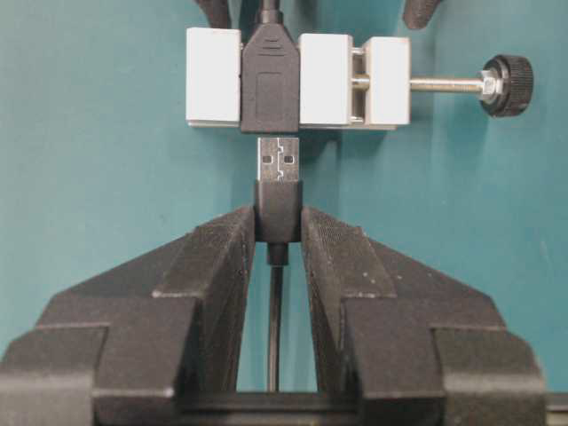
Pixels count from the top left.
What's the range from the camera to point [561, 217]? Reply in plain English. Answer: 19.4 centimetres from the camera.
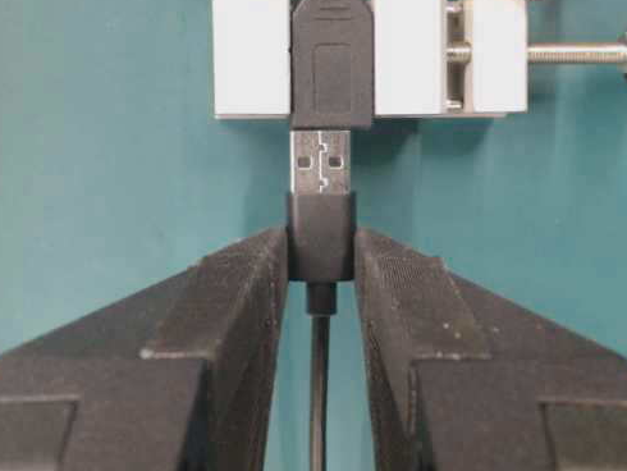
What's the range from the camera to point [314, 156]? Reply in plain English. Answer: 16.6 centimetres from the camera.
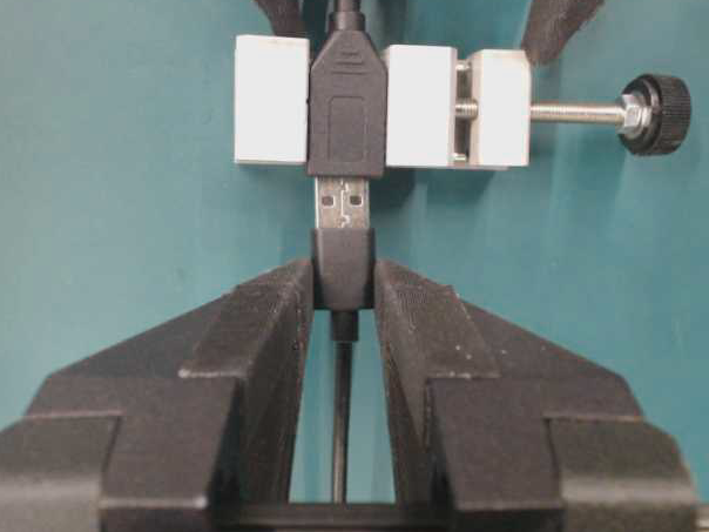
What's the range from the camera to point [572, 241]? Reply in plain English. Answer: 18.7 centimetres from the camera.
